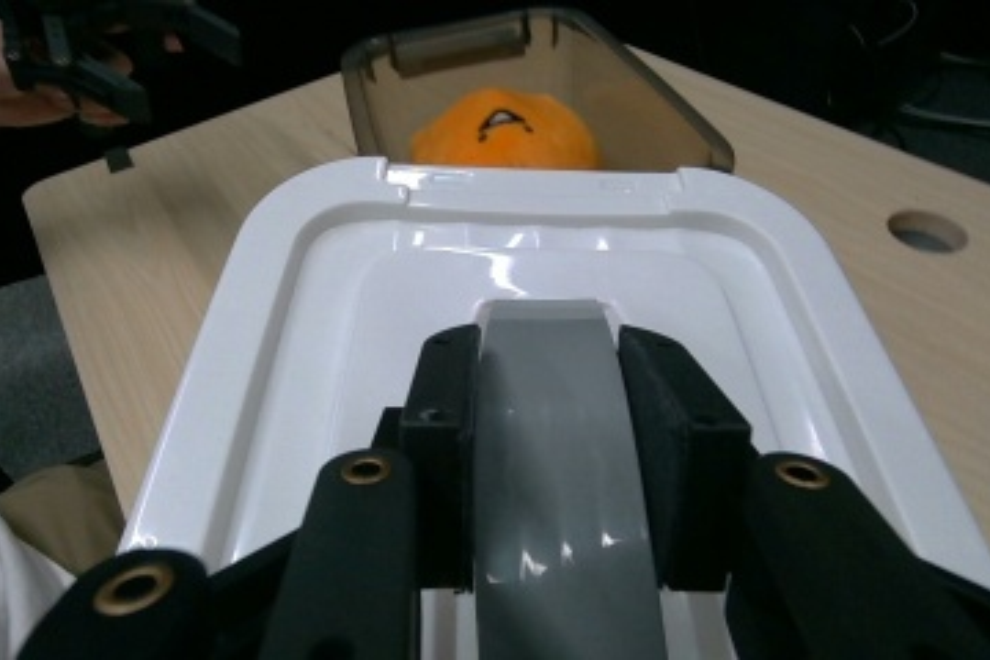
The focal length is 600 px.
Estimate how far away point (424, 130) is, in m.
0.408
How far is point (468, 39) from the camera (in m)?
0.408
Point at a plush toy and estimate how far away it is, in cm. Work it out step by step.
Position in the image: (507, 127)
Edges: (430, 125), (590, 131)
Size in pixels = sqrt((590 - 430)^2 + (131 - 125)^2) = 160 px
True size: about 10.4 cm
Depth = focal length * true size / size in pixels = 600 * 10.4 / 160 = 39.0 cm
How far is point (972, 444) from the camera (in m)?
0.301
